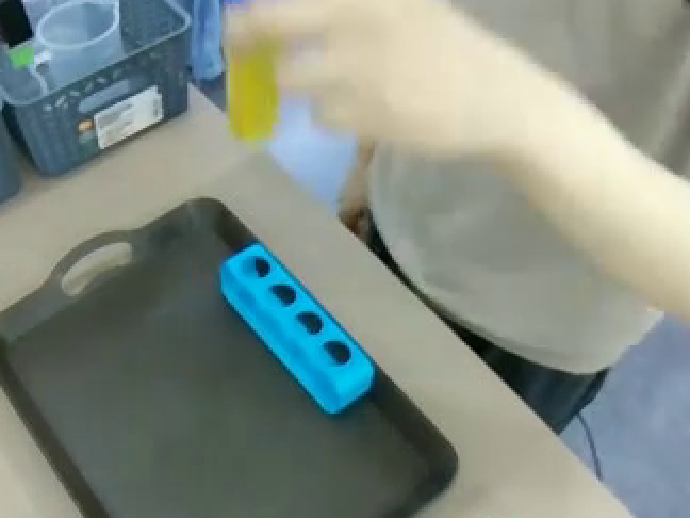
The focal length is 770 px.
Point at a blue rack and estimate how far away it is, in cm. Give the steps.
Location: (299, 327)
Edges: (232, 255), (359, 399)
Size in pixels = √((359 - 232)² + (399 - 255)²) = 192 px
Physical size ≈ 17.8 cm
Distance = focal length · physical size / size in pixels = 770 · 17.8 / 192 = 71.4 cm
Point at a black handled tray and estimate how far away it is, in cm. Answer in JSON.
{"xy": [194, 461], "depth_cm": 67.0}
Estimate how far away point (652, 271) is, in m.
0.390
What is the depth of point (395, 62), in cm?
31.4
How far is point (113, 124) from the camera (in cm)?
84.9
